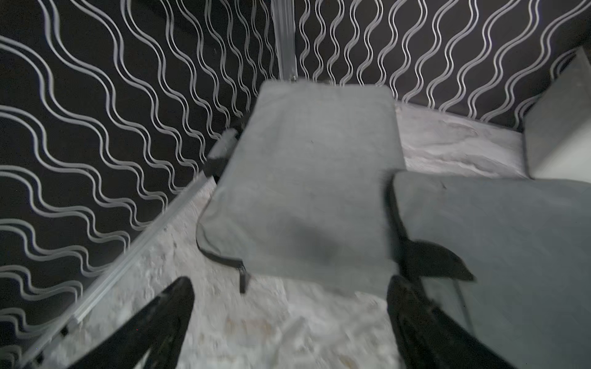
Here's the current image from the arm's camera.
Operator: lateral delta fingertips to the grey fabric located at <505, 239>
(1) left 226 mm
(2) right 226 mm
Robot: (2) right 226 mm
